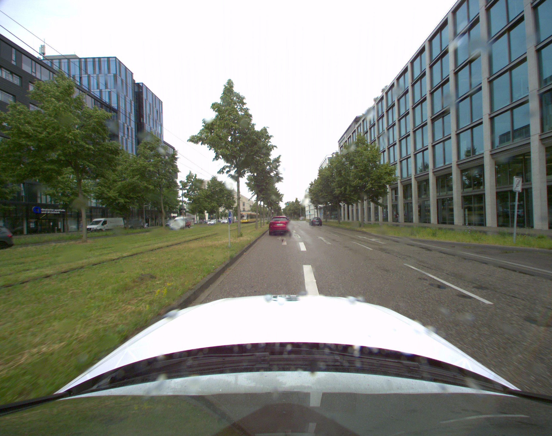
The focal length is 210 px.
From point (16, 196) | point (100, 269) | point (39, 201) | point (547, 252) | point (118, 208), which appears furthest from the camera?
point (39, 201)

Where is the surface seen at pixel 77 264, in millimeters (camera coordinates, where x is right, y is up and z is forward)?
(-6951, -1612, 7094)

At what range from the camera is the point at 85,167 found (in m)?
13.6

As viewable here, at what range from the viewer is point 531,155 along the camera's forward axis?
54.1 ft

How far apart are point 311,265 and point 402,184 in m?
35.0

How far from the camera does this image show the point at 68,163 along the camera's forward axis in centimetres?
1393

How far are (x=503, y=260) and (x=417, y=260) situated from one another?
2566 mm

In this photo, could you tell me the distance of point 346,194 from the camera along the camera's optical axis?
3201 cm

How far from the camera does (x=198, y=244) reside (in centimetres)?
1182

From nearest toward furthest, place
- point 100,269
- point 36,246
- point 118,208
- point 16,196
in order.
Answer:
point 100,269 < point 36,246 < point 16,196 < point 118,208

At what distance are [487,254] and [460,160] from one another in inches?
841

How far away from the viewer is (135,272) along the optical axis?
18.8 ft

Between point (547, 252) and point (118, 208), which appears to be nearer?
point (547, 252)

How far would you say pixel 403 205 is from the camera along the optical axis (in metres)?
34.8

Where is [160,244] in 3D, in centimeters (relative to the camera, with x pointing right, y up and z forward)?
(-730, -165, 1265)

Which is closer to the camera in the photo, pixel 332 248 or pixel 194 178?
pixel 332 248

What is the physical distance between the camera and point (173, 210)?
43.8 meters

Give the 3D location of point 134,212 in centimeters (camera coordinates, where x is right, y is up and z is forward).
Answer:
(-3927, 105, 5596)

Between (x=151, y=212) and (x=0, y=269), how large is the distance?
204ft

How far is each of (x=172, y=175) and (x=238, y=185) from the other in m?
14.1

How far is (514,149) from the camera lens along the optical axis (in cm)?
1788

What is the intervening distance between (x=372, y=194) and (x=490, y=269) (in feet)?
66.3
